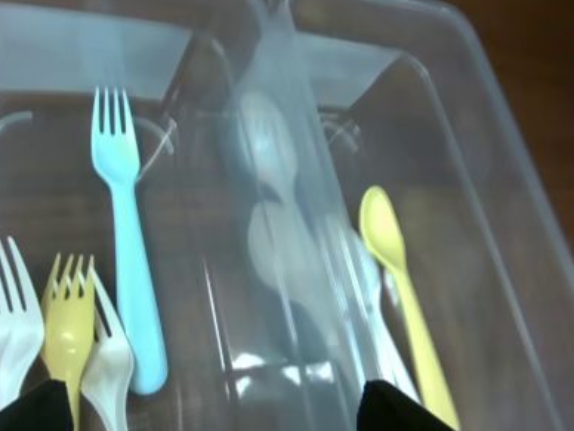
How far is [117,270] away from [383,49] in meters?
0.20

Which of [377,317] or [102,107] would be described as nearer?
[102,107]

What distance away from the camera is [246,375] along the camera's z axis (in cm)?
24.9

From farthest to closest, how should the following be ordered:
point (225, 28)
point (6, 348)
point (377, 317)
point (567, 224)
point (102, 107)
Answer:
point (567, 224) → point (377, 317) → point (102, 107) → point (225, 28) → point (6, 348)

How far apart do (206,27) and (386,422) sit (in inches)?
7.89

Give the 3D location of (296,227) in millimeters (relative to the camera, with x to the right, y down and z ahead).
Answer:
(4, 6, 238)

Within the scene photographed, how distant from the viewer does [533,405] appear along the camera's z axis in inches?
13.53

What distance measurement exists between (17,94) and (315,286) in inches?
7.39

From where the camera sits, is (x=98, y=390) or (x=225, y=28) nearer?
(x=98, y=390)

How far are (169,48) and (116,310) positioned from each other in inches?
5.24

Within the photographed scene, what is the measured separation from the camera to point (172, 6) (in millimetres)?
215

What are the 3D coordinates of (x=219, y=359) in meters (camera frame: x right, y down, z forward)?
(-0.035, 0.074, 0.244)

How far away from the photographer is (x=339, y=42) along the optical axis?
278mm

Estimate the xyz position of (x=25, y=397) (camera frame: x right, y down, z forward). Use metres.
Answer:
(-0.044, 0.031, 0.075)

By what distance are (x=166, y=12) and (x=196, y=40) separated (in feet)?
0.08

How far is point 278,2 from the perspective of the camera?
0.752 ft

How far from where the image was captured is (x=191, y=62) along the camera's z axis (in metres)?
0.25

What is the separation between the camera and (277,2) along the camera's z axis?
23.0 centimetres

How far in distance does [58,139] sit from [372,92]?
0.659 ft

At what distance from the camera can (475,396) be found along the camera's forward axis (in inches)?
12.64

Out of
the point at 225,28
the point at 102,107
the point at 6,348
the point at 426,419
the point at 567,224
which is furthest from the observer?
the point at 567,224

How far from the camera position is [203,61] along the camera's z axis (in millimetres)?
252

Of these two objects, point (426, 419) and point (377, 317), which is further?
point (377, 317)
